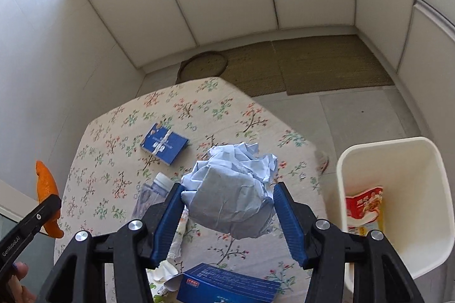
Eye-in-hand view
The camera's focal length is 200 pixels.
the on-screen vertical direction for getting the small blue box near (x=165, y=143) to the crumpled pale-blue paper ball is down
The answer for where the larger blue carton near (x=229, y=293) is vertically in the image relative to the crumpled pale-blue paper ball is down.
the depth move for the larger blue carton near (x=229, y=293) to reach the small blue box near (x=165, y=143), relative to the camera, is farther
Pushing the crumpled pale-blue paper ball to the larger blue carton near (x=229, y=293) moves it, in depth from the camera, farther
